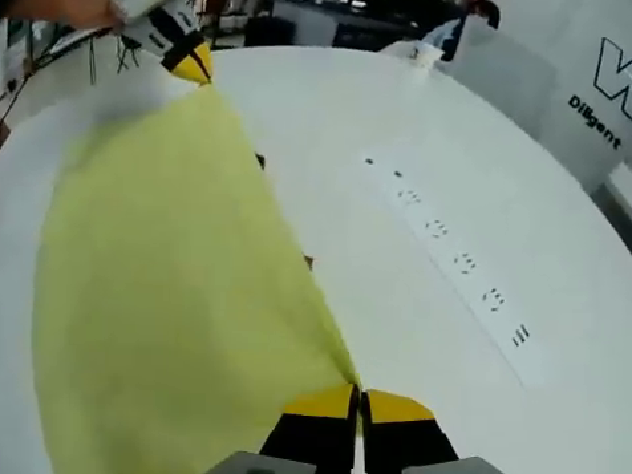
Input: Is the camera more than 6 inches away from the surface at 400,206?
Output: Yes.
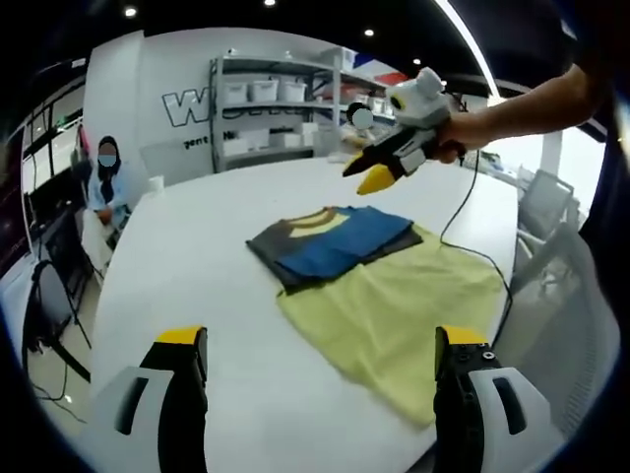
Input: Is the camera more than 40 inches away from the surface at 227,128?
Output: Yes.
